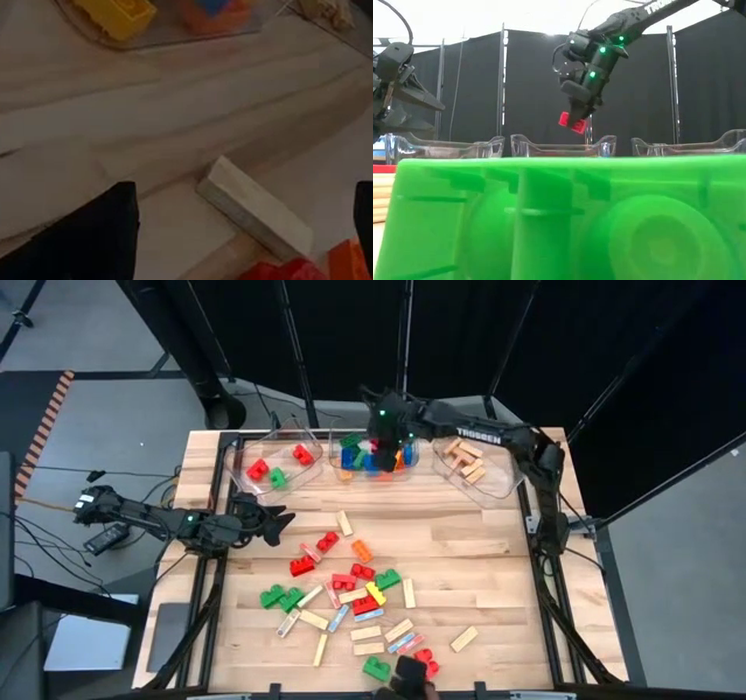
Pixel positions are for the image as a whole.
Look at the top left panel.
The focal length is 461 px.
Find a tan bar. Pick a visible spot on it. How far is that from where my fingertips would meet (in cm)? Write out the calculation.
Where the fingertips would meet: at (251, 204), depth ≈ 11.0 cm
Tan bar: at (254, 206), depth ≈ 27.9 cm
Ahead = object depth - fingertip depth = 27.9 - 11.0 = 16.9 cm
Right of the fingertips ≈ 1.7 cm
Down from the fingertips ≈ 3.1 cm
Distance = sqrt(ahead^2 + right^2 + down^2) = sqrt(16.9^2 + 1.7^2 + 3.1^2) = 17.3 cm
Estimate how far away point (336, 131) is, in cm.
43.3
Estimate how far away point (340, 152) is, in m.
0.413
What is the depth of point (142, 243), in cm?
23.5
